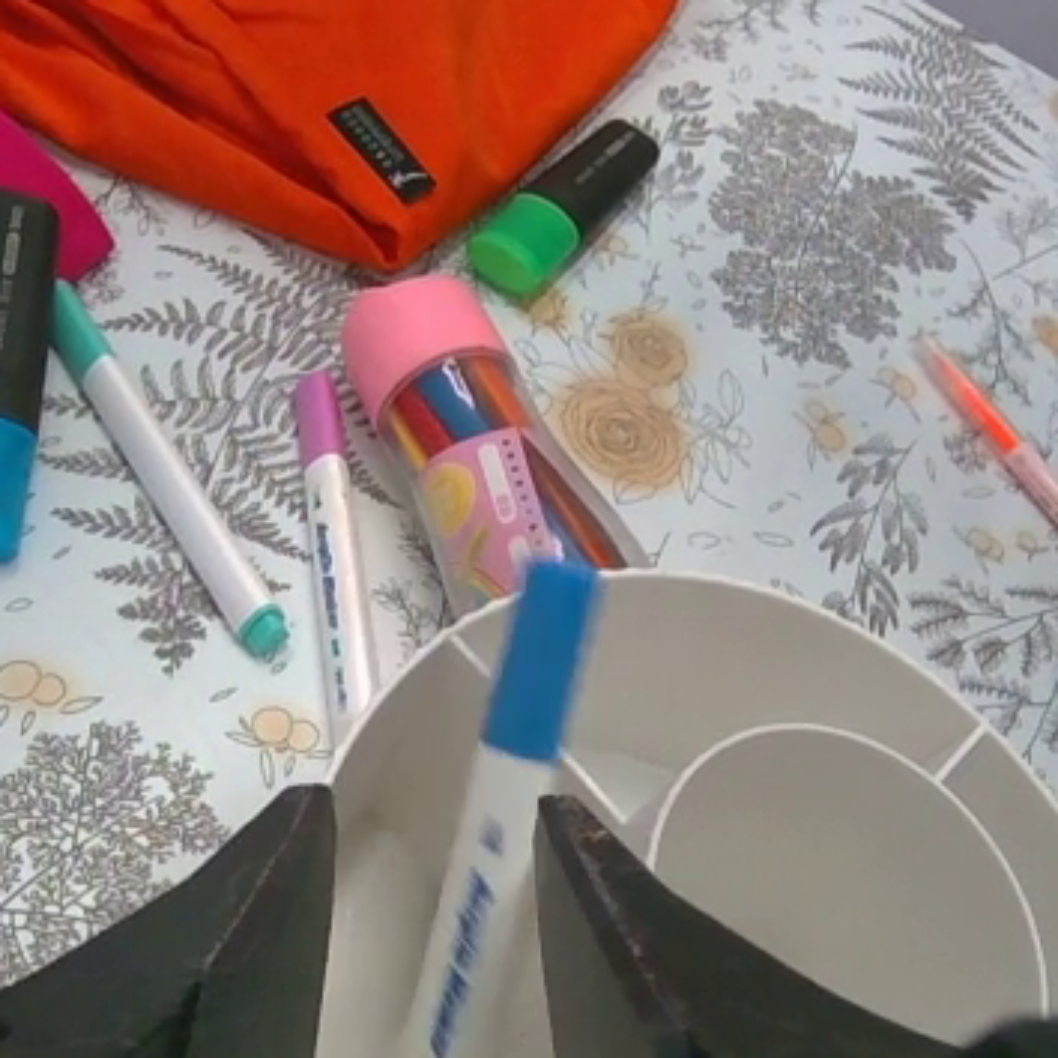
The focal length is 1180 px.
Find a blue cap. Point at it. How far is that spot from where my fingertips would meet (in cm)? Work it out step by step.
Where the fingertips would meet: pixel (431, 816), depth ≈ 14.9 cm
Blue cap: pixel (536, 679), depth ≈ 17.0 cm
Ahead = object depth − fingertip depth = 17.0 − 14.9 = 2.1 cm
Right of the fingertips ≈ 1.5 cm
Down from the fingertips ≈ -1.7 cm
Total distance = √(ahead² + right² + down²) = √(2.1² + 1.5² + (-1.7)²) = 3.1 cm
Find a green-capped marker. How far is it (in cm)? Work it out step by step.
Location: (557, 213)
Opposite edges: (534, 176), (589, 231)
Size in the image = √((589 − 534)² + (231 − 176)²) = 78 px
True size ≈ 2.7 cm
Depth = focal length × true size ÷ size in the image = 1180 × 2.7 ÷ 78 = 40.8 cm
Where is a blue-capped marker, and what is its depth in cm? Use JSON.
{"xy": [482, 916], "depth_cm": 17.8}
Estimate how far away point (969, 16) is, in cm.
59.7
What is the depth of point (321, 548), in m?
0.303
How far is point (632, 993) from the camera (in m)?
0.082
